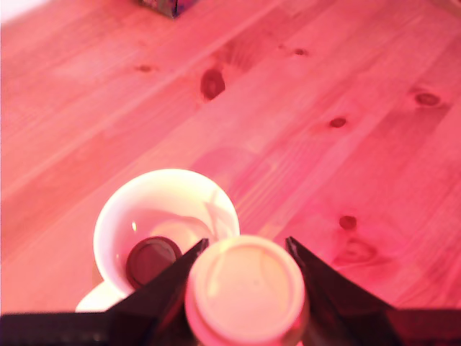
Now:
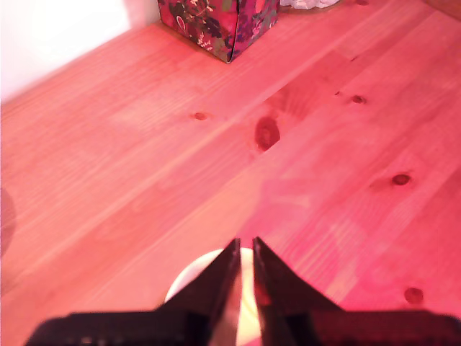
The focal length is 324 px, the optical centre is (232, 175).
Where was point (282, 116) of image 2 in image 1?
[227, 68]
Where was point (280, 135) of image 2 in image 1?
[225, 85]
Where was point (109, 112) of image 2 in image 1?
[51, 67]
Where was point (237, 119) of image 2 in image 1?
[183, 71]
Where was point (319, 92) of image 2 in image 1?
[263, 46]
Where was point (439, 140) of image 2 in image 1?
[374, 87]
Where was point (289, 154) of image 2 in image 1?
[234, 103]
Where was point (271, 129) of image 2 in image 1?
[217, 80]
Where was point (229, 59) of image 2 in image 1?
[174, 14]
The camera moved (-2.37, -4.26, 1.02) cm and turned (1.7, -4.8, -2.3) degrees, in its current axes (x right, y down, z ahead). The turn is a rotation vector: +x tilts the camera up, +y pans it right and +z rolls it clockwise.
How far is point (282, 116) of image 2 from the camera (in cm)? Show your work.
Match in image 1: (227, 68)
Lens distortion: small
Without the rotation = (227, 68) rotated by (-1.7, 4.8, 2.3) degrees = (258, 79)
Shift in y = 79 − 116 = -37 px
Pixels from centre = 79 − 175 = -96 px
Depth = (focal length × move down − pixels from centre × move ahead) ÷ shift = (324 × (-4.26) − (-96) × 1.02) ÷ (-37) = (-1380.24 − (-97.92)) ÷ (-37) = -1282.32 ÷ (-37) = 34.7 cm
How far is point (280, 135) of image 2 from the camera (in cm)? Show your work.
Match in image 1: (225, 85)
Lens distortion: small
Without the rotation = (225, 85) rotated by (-1.7, 4.8, 2.3) degrees = (256, 95)
Shift in y = 95 − 135 = -40 px
Pixels from centre = 95 − 175 = -80 px
Depth = (focal length × move down − pixels from centre × move ahead) ÷ shift = (324 × (-4.26) − (-80) × 1.02) ÷ (-40) = (-1380.24 − (-81.6)) ÷ (-40) = -1298.64 ÷ (-40) = 32.5 cm
